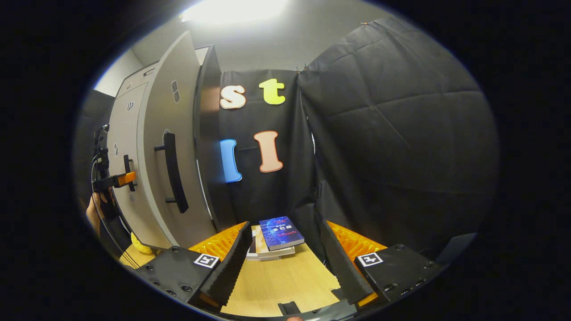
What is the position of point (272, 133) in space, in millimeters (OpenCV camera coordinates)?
(-109, -257, 1047)

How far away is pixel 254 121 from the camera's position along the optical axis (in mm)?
1011

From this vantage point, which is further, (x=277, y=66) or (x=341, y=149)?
(x=277, y=66)

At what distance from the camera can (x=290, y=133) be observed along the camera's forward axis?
110.0cm

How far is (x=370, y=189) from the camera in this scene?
0.631 m

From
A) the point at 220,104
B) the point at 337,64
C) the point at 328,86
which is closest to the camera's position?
the point at 337,64

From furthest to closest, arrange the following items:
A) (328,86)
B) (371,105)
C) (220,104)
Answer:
(220,104) > (328,86) > (371,105)

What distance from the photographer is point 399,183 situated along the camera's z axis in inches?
18.05

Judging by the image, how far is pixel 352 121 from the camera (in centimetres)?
62.4

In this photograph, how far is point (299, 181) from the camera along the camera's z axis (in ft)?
3.600

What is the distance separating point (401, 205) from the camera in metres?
0.457

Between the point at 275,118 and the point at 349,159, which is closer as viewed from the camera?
the point at 349,159

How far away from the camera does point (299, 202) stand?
1103 millimetres

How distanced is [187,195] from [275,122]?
3.016 feet

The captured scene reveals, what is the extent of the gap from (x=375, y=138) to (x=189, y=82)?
71.3cm

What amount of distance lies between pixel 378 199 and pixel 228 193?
76.2 centimetres

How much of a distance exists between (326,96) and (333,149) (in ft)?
1.217

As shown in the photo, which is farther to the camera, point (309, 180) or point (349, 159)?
point (309, 180)

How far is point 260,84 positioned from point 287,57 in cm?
52.3

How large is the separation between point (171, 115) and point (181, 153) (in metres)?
0.103

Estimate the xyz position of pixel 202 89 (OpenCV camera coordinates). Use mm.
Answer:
(-272, -272, 343)

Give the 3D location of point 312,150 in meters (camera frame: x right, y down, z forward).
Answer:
(0.194, -0.119, 1.071)

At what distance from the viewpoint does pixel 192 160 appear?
1.104 ft
